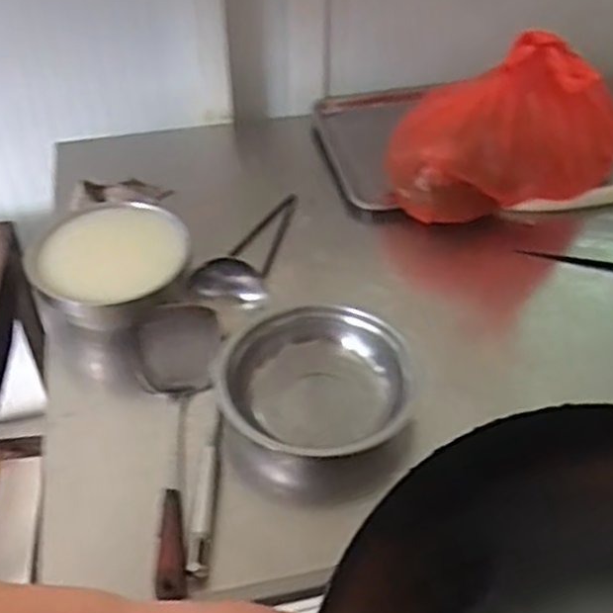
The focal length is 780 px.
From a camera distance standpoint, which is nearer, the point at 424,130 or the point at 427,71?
the point at 424,130

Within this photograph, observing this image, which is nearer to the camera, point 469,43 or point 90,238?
point 90,238

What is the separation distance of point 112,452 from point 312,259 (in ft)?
1.103

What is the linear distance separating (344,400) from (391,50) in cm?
64.3

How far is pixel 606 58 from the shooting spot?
4.220 ft

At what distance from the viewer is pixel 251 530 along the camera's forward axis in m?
0.742

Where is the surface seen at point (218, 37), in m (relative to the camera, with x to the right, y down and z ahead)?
(-0.136, -0.414, 1.201)

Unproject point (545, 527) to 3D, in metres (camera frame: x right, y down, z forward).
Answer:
(0.135, 0.125, 0.444)

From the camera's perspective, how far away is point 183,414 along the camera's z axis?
2.675 feet

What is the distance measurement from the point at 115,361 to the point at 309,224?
1.021 ft

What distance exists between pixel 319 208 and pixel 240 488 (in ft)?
1.384

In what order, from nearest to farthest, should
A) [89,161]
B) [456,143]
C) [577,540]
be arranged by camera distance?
1. [577,540]
2. [456,143]
3. [89,161]

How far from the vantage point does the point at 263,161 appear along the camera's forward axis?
1.111 m

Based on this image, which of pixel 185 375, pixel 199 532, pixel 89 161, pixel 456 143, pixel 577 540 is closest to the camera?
pixel 577 540

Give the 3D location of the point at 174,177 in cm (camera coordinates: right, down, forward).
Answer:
(-18.3, -17.9, 108.6)

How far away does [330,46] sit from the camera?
3.974ft

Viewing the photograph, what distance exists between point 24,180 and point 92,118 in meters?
0.193

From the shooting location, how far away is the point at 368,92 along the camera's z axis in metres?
1.206

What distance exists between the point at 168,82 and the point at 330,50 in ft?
0.885

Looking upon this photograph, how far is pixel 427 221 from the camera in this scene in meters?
1.012

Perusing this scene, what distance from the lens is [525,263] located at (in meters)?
0.987

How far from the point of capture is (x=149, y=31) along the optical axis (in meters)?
1.196

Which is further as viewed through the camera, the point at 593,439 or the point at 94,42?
the point at 94,42
